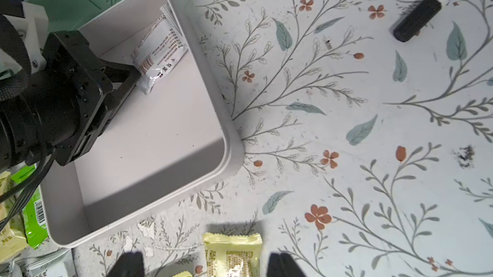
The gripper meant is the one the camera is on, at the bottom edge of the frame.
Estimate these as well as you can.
1. Sideways move to line up with the whitish foil packet near column 160, row 48, please.
Left: 54 millimetres
2. Question for the scene: gripper goes 100 millimetres ahead in its facing direction — is the whitish foil packet near column 160, row 48 still beyond it? Reply YES or NO.
YES
